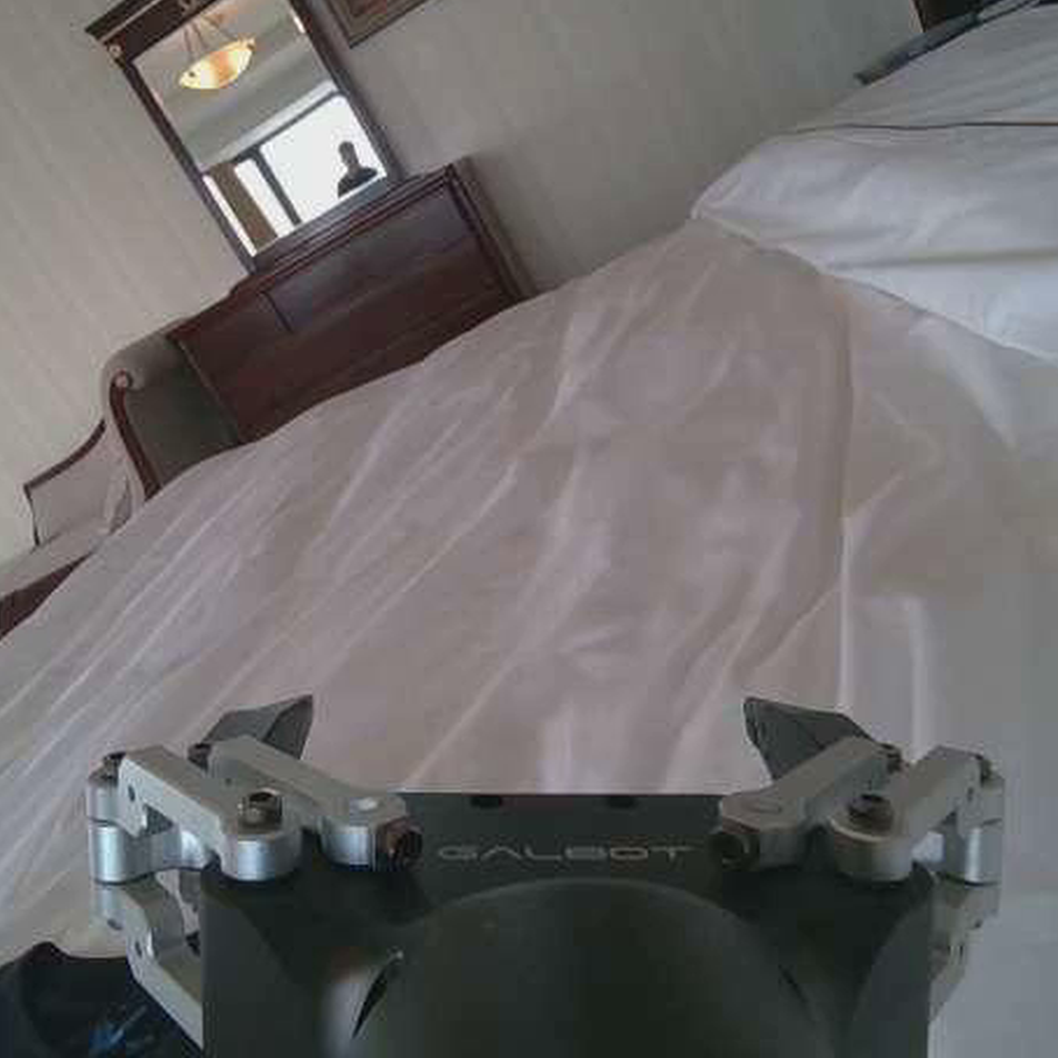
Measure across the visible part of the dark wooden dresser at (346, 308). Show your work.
Physical size ≈ 114.0 cm
Edge pixels: (209, 390), (489, 224)
Apparent size = √((489 - 209)² + (390 - 224)²) = 326 px
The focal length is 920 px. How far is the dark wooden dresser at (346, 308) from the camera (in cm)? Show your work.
Distance from the camera = focal length · physical size / apparent size = 920 · 114.0 / 326 = 321.7 cm
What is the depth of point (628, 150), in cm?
324.5
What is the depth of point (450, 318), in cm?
305.5
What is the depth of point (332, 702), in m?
0.590
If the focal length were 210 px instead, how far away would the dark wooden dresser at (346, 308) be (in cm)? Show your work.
Distance from the camera = focal length · physical size / apparent size = 210 · 114.0 / 326 = 73.4 cm
